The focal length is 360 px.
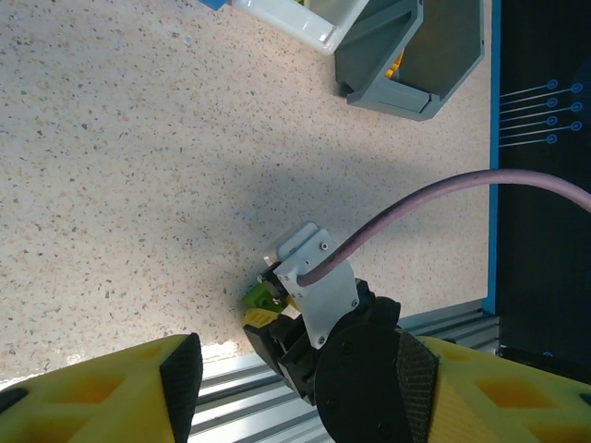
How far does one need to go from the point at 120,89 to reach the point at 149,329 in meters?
0.189

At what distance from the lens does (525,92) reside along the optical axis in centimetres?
74.5

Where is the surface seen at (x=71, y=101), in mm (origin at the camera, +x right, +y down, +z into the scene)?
(-159, -84, 252)

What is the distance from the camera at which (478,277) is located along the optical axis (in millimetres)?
694

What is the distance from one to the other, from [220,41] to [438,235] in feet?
1.453

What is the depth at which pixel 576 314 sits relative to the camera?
26.03 inches

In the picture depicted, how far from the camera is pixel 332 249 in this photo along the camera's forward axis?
260mm

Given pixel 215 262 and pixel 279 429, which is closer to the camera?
pixel 215 262

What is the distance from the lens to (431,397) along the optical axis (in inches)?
2.87

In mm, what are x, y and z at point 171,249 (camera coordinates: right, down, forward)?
(-103, 24, 299)

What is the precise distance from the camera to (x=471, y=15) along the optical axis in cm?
44.0

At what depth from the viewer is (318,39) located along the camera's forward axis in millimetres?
364

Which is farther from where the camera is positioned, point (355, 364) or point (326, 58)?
point (326, 58)

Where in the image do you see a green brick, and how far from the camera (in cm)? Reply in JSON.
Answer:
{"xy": [255, 296], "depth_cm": 33.9}

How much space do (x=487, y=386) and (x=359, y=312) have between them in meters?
0.208

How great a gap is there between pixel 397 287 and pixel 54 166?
0.431 metres

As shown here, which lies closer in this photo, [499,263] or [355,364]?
[355,364]

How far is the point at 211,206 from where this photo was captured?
32.3cm
